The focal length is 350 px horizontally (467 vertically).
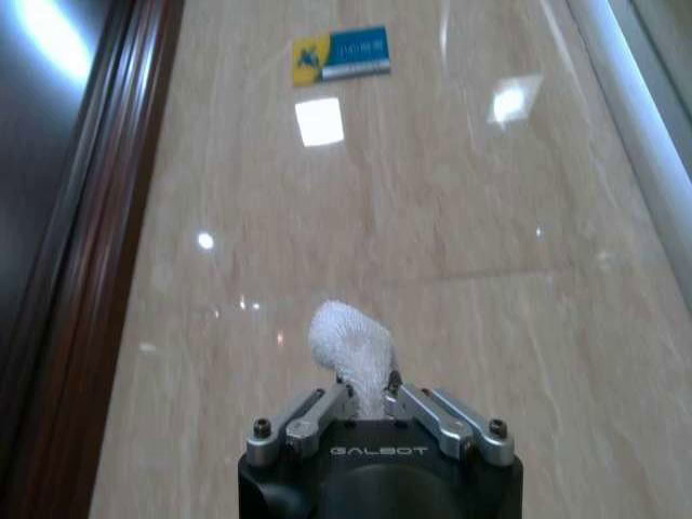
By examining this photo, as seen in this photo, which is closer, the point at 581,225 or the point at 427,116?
the point at 581,225

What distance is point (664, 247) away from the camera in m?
0.31

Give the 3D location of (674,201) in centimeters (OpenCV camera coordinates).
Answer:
(28.4, -4.2, 30.4)

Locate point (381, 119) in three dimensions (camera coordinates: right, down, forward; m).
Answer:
(0.036, -0.122, 0.391)

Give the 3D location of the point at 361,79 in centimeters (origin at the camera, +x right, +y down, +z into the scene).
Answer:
(1.5, -16.5, 41.5)

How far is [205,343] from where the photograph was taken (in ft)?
1.04

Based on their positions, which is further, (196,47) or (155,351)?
(196,47)

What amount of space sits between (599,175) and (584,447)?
198mm

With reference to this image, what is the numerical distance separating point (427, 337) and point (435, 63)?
255 mm

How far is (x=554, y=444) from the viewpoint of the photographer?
26.0 centimetres

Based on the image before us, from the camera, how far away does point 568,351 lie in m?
0.28

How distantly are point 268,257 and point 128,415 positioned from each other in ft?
0.52

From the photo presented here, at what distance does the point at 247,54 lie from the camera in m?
0.45

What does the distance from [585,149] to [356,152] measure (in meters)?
0.23

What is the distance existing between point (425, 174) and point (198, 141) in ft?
0.85

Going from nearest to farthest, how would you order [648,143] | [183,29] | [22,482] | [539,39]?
1. [22,482]
2. [648,143]
3. [539,39]
4. [183,29]

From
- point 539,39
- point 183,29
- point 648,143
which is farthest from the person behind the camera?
point 183,29

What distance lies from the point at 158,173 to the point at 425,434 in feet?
1.23

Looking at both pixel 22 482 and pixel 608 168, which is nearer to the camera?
pixel 22 482

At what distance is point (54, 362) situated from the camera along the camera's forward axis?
1.022 feet

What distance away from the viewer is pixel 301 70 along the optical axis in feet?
1.40

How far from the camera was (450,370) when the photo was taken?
287 millimetres

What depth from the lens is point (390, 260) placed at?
12.94 inches
